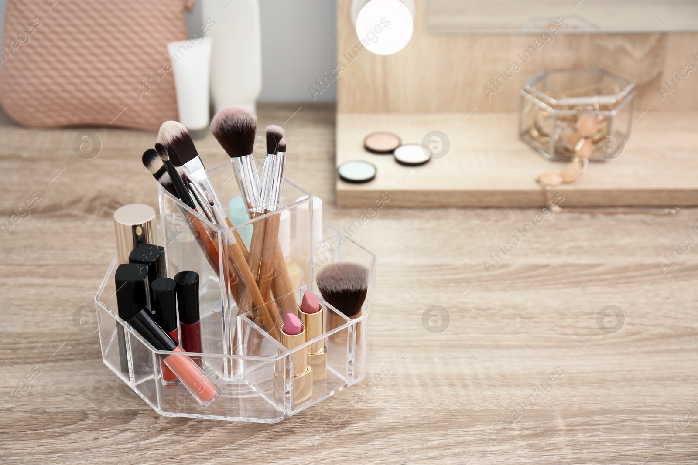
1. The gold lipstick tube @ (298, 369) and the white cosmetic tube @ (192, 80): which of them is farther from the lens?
The white cosmetic tube.
